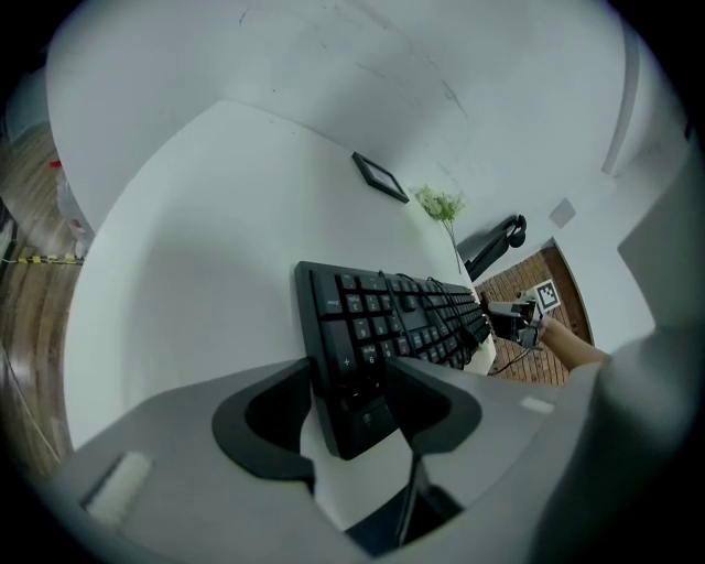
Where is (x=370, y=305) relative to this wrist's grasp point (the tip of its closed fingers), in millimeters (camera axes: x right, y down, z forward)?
(7, -34, 7)

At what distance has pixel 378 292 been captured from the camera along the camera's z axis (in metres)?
0.128

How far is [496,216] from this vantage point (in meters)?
0.746

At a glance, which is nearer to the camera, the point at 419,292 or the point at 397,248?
the point at 419,292

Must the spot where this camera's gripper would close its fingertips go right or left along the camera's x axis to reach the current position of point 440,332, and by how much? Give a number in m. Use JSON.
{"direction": "right", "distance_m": 0.082}

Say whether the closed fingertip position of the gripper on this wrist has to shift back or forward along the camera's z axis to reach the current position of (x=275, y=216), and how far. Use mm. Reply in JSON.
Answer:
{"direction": "forward", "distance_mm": 44}

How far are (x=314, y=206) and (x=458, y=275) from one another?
469 mm

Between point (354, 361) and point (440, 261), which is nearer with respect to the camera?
point (354, 361)

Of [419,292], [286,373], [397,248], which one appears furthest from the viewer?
[397,248]

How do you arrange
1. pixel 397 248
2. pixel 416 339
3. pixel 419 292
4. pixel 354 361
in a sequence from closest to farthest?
pixel 354 361, pixel 416 339, pixel 419 292, pixel 397 248

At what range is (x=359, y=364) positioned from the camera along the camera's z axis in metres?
0.098

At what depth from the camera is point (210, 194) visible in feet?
0.388

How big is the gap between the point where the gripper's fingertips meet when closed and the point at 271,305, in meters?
0.074

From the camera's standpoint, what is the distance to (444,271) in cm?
38.3

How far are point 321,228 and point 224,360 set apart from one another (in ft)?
0.511

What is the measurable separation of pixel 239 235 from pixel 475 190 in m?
0.831

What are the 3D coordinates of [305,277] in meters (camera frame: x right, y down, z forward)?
(-0.033, -0.001, 0.124)

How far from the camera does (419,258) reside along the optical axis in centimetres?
31.6

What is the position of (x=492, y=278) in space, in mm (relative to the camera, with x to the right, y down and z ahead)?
(1394, -7, 1319)

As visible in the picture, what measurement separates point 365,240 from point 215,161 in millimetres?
211

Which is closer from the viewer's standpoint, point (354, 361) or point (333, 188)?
point (354, 361)

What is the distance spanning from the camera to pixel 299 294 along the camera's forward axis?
129mm

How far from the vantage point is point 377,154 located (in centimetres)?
39.4

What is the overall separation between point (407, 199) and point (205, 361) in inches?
19.17

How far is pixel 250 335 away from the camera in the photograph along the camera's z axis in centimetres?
10.0

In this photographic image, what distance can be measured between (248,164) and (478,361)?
55.3 cm

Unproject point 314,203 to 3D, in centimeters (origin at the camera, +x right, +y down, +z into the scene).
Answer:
(-4.3, -9.5, 19.7)
